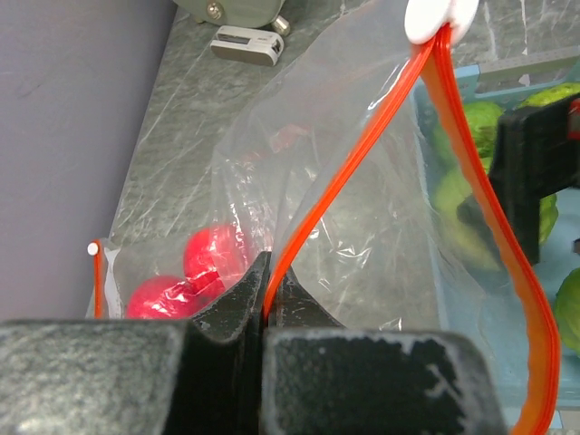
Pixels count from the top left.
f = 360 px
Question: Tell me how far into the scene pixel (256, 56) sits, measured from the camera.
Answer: The camera is 488mm from pixel (256, 56).

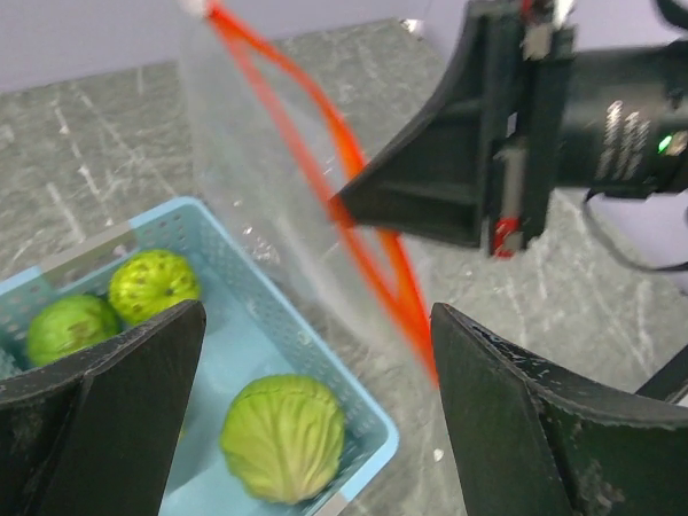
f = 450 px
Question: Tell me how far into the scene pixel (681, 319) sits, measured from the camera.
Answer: The camera is 580mm from pixel (681, 319).

